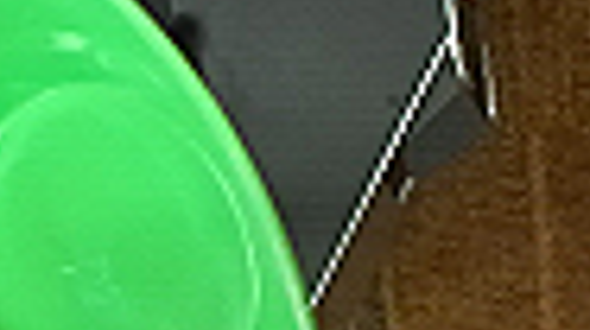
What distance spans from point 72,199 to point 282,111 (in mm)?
318

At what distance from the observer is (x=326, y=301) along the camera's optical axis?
1.500ft

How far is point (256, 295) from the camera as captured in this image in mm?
140

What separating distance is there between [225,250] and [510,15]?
62.6cm

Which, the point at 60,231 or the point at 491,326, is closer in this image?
the point at 60,231

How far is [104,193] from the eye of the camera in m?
0.15

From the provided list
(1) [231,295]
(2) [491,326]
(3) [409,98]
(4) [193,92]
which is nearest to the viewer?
(4) [193,92]

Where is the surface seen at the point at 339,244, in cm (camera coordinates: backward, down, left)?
(-44.7, 6.1, -3.2)

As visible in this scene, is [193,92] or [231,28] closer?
[193,92]

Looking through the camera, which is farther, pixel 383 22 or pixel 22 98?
pixel 383 22

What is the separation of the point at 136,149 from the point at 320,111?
1.027 feet

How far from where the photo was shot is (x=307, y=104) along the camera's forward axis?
1.507ft

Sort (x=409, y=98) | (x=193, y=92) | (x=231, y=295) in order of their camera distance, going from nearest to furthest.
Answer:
(x=193, y=92) → (x=231, y=295) → (x=409, y=98)

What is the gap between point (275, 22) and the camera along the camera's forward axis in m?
0.47

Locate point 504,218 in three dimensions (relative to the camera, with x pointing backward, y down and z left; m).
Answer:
(-0.722, 0.064, -0.242)

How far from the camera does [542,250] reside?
2.348 feet

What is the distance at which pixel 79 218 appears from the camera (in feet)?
0.52

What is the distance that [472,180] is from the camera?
28.62 inches

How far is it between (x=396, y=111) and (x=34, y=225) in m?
0.32

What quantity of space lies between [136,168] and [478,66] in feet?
1.19

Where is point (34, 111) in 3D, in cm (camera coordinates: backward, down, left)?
(-15.9, -1.6, 7.6)

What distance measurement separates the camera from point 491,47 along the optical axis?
701mm

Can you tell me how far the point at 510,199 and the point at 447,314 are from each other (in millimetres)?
164
